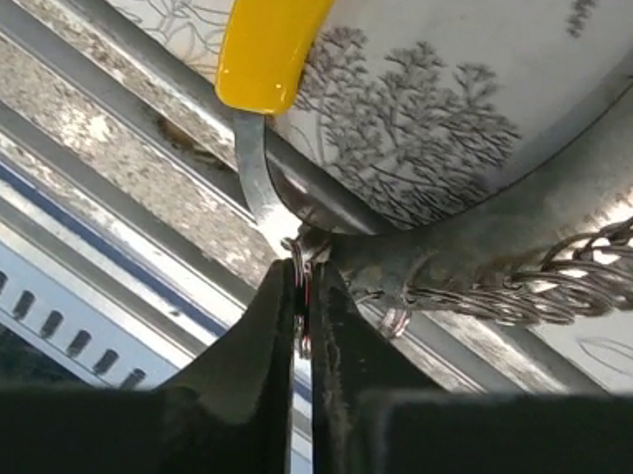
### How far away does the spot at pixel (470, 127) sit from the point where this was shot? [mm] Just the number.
131

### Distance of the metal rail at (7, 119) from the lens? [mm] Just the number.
168

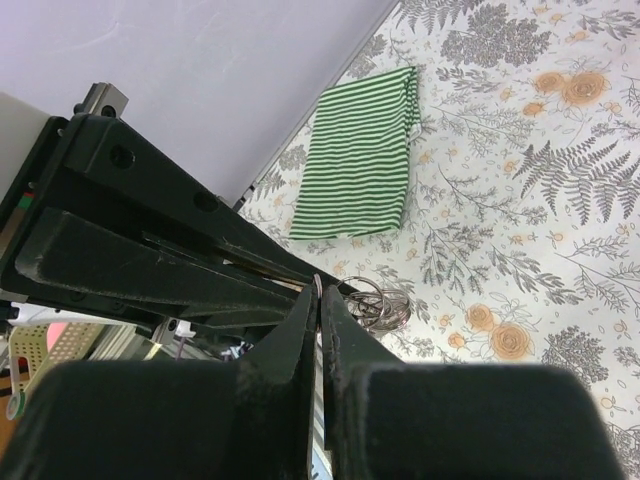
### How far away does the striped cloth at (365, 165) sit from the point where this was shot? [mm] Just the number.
599

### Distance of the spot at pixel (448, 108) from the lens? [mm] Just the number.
559

